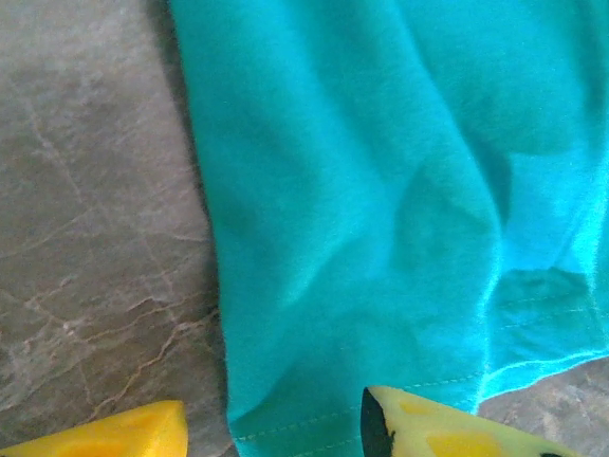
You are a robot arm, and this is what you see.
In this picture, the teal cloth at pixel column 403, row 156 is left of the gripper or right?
right

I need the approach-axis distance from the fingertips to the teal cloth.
34 millimetres

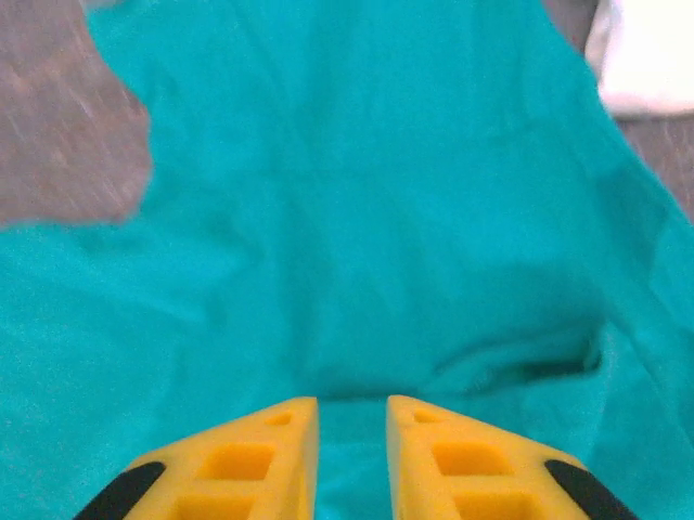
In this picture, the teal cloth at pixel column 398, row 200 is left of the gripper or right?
right

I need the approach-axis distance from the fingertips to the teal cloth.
91 millimetres

